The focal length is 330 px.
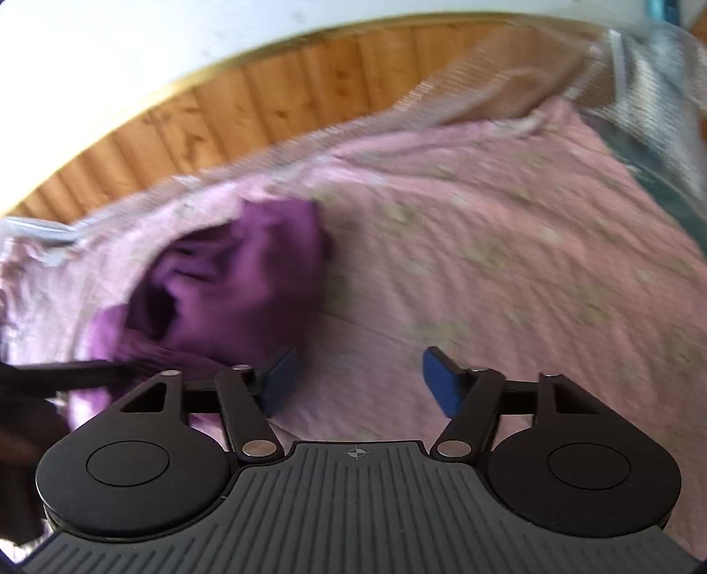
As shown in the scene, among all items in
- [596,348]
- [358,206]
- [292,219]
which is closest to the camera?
[596,348]

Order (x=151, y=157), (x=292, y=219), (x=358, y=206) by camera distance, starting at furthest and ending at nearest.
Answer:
1. (x=151, y=157)
2. (x=358, y=206)
3. (x=292, y=219)

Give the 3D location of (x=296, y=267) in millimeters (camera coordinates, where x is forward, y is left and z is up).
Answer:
(327, 63, 11)

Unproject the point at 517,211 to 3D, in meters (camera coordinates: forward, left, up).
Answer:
(0.373, -0.194, 0.083)

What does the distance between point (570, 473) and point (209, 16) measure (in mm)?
594

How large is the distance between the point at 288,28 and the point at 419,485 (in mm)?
545

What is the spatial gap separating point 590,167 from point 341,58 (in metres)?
0.424

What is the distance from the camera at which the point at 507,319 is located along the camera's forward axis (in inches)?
11.22

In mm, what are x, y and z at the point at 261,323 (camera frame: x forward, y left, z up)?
(279, 86, -39)

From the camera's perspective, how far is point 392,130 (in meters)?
0.510

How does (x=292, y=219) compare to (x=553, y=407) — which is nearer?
(x=553, y=407)

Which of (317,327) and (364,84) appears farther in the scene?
(364,84)

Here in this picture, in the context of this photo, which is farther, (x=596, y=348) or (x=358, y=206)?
(x=358, y=206)

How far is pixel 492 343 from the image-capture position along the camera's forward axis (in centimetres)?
27.3

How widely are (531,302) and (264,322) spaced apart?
0.249 meters

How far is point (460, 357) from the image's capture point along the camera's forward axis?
27.2 cm

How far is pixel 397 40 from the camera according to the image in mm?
414

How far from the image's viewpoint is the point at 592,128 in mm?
452

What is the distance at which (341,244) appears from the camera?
0.388m

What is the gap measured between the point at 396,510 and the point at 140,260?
55.9 cm

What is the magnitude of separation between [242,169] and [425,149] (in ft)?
1.014

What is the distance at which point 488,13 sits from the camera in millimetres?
376

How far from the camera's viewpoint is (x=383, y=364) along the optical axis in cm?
28.2
